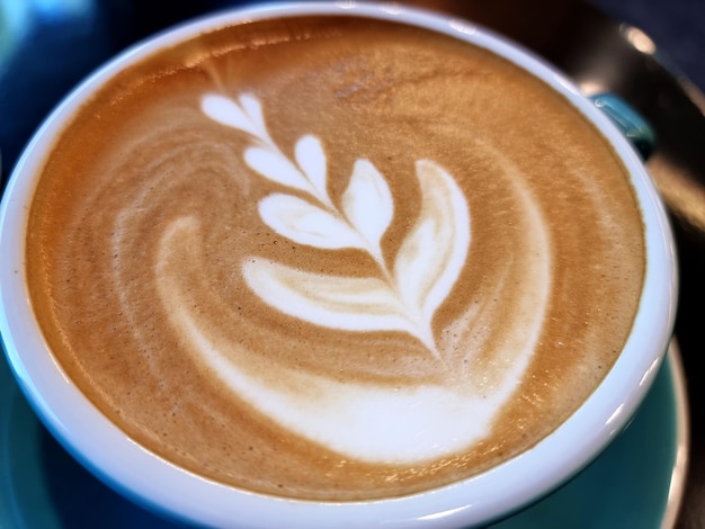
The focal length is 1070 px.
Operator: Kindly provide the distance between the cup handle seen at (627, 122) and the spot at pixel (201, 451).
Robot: 3.4 inches or so.
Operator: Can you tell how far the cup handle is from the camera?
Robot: I'd say 6.5 inches.
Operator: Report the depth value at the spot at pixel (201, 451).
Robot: The camera is 4.7 inches from the spot at pixel (201, 451).
